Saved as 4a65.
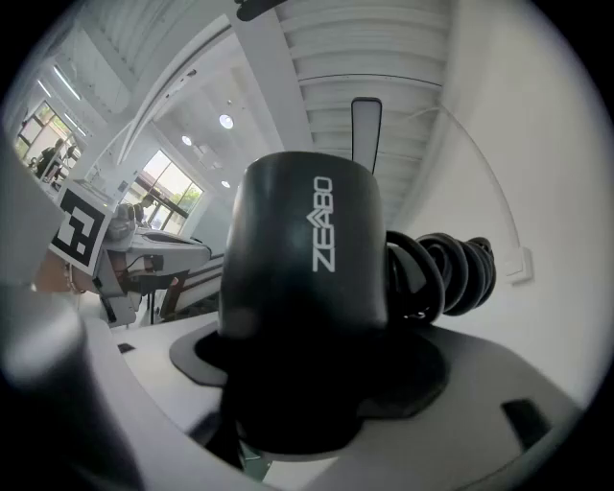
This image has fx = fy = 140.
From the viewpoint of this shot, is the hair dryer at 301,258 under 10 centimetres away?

Yes.

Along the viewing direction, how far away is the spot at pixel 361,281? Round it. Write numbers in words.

Eight centimetres.

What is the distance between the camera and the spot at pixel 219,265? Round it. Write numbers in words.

Two hundred forty-six centimetres.

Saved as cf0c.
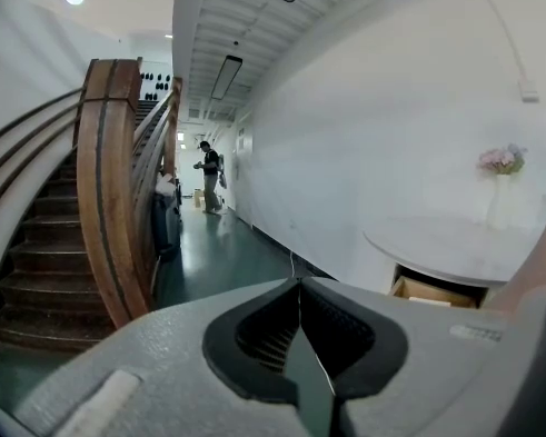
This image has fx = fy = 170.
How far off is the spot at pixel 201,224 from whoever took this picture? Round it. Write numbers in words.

Three hundred thirty-four centimetres.

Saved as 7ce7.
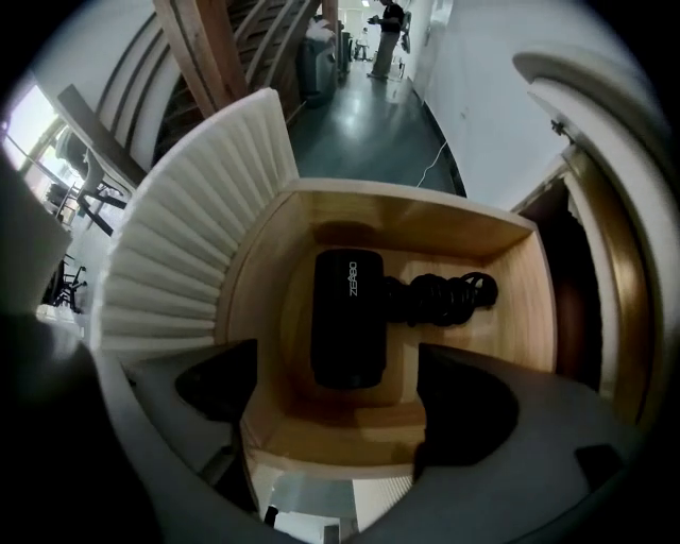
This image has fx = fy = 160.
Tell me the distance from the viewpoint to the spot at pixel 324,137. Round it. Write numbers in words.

One hundred seventeen centimetres.

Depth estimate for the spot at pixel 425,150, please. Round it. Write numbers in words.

One hundred thirteen centimetres.

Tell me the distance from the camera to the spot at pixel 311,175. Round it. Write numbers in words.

One hundred three centimetres.

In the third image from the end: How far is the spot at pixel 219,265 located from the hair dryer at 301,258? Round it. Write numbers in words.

Two hundred eighty-nine centimetres.

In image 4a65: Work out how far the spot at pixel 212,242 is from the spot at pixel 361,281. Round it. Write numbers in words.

Two hundred seventy-one centimetres.

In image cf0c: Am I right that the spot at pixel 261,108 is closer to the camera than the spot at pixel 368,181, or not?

No.

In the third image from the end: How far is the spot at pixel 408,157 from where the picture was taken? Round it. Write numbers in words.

One hundred eighteen centimetres.

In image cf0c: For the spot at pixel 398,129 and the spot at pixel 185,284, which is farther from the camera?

The spot at pixel 185,284.

